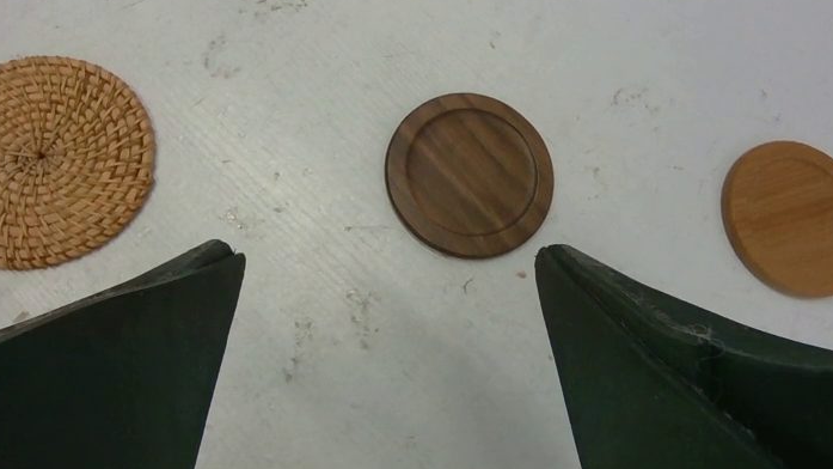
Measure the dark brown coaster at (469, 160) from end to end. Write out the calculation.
True size ≈ 8.8 cm
Endpoints: (386, 175), (552, 175)
Size in pixels = 552 − 386 = 166 px
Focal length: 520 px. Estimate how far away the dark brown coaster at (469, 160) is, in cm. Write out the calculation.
Depth = focal length × true size / size in pixels = 520 × 8.8 / 166 = 27.6 cm
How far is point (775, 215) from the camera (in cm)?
28.7
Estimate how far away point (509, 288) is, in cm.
26.3
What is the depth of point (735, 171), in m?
0.29
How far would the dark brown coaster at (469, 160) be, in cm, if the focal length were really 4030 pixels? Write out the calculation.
Depth = focal length × true size / size in pixels = 4030 × 8.8 / 166 = 213.6 cm
